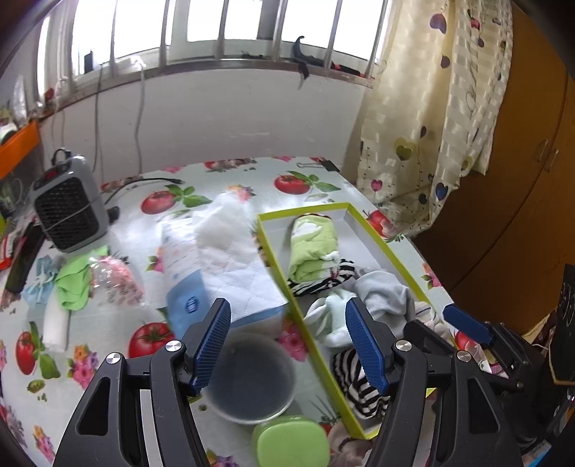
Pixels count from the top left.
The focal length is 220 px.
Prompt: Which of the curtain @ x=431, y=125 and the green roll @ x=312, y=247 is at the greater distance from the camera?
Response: curtain

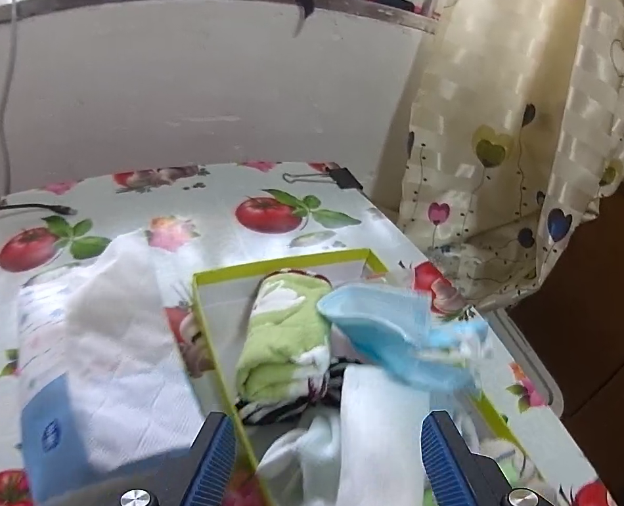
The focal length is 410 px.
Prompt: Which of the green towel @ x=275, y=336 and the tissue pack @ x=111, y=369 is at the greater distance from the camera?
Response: green towel

